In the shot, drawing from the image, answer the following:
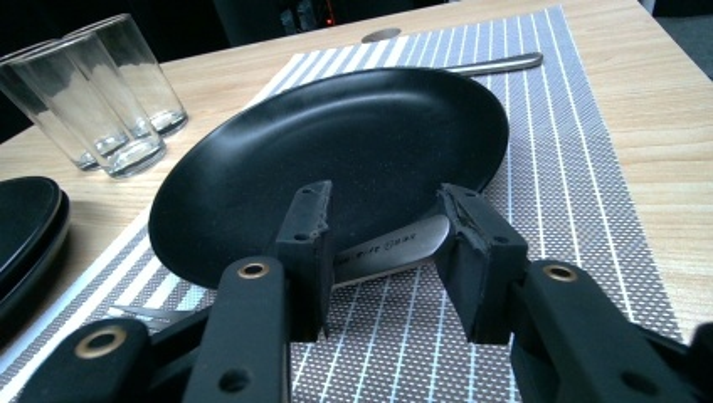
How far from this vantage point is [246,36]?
1541mm

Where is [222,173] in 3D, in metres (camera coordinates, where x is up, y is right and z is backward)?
(0.019, -0.094, -0.257)

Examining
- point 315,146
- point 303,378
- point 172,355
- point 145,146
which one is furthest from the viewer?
point 145,146

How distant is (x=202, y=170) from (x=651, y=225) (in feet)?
0.84

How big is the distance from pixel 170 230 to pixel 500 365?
0.17 metres

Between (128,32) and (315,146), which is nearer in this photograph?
(315,146)

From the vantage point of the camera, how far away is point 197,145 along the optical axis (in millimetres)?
267

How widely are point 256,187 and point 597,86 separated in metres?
0.23

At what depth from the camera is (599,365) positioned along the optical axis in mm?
49

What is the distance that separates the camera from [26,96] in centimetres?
30.8

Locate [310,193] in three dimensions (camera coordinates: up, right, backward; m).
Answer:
(0.002, -0.012, -0.099)

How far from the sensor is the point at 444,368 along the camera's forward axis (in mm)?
129

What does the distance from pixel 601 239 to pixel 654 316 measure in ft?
0.12

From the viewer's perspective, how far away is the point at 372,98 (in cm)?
27.9

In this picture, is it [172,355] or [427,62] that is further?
[427,62]

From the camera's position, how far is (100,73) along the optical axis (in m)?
0.28

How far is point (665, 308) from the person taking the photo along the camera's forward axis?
0.412ft
